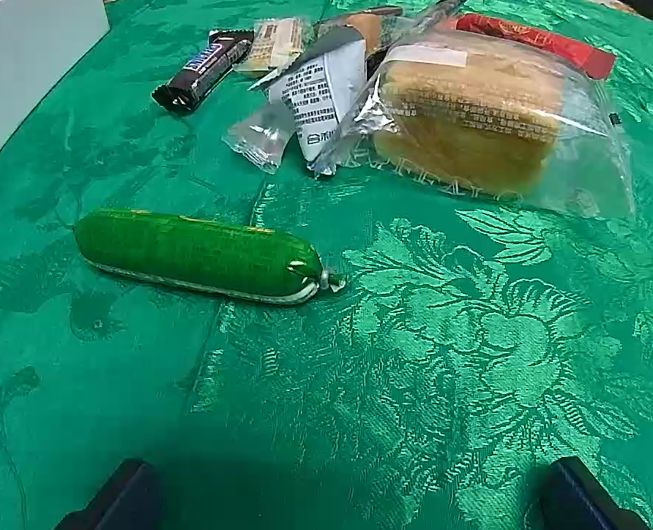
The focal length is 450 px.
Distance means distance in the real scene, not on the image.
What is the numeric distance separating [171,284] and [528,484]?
0.128m

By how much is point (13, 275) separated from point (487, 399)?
0.624ft

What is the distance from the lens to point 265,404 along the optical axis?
11.9 cm

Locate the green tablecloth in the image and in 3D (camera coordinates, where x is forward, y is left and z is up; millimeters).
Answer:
(489, 343), at (129, -49, -23)

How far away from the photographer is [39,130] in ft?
0.838

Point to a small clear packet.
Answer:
(262,134)

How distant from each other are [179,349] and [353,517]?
2.83 inches

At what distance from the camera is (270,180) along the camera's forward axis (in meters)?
0.186

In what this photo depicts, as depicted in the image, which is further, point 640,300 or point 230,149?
point 230,149

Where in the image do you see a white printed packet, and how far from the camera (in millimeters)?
(321,101), 171 millimeters

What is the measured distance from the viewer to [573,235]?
16.0cm

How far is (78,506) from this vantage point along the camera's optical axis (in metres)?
0.099

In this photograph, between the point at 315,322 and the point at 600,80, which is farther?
the point at 600,80

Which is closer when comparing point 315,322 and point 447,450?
point 447,450

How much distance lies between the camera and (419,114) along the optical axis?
158 millimetres

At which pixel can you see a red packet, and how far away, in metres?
(540,39), 0.248 metres

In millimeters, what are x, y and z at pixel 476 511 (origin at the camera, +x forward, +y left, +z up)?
(96, -38, -61)

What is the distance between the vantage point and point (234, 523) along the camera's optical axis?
0.097 meters

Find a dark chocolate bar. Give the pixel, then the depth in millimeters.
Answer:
(203, 72), 244 millimeters

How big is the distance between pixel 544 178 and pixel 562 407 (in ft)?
0.288

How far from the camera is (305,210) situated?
0.562 ft

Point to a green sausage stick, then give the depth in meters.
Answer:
[203, 256], 0.136 meters

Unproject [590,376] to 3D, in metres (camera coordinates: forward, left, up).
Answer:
(0.119, -0.082, -0.032)
